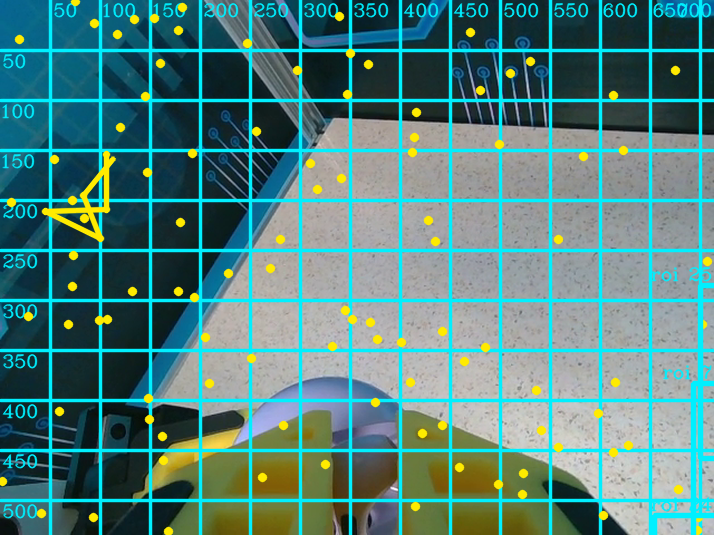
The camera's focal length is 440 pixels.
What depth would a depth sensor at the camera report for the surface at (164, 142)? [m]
0.640 metres.

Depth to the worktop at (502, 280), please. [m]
0.509 metres.

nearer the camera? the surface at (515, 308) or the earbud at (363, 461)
The earbud at (363, 461).

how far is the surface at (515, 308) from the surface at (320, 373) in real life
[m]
0.248 metres.

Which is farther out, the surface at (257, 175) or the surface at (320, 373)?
The surface at (257, 175).

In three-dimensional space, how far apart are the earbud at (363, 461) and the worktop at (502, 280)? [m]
0.456 metres.

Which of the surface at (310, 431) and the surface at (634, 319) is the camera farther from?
The surface at (634, 319).

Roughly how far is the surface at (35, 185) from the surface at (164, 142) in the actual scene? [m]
0.179 metres.

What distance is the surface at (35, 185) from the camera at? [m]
0.526 metres.

